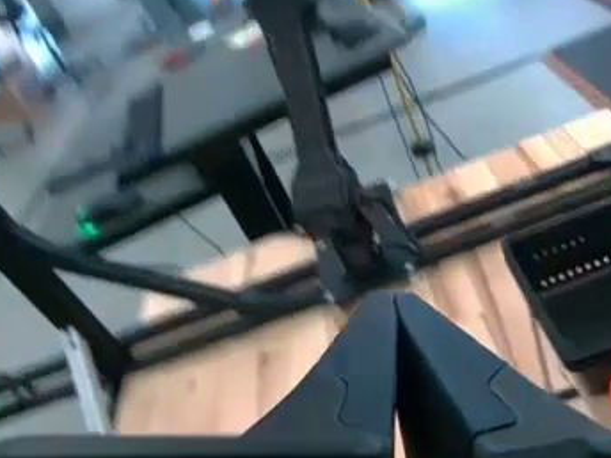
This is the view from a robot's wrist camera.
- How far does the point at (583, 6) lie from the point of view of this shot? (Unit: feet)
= 9.1
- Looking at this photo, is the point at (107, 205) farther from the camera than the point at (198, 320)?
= yes
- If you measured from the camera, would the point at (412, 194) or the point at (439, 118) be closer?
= point at (412, 194)
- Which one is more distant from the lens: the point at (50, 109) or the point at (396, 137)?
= point at (50, 109)
